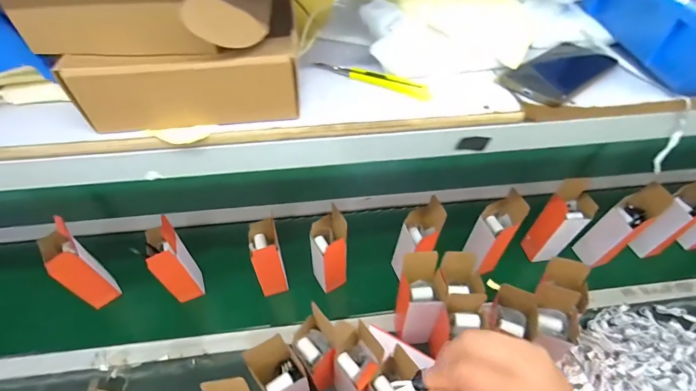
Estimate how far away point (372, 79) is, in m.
0.422
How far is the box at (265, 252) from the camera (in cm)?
77.2
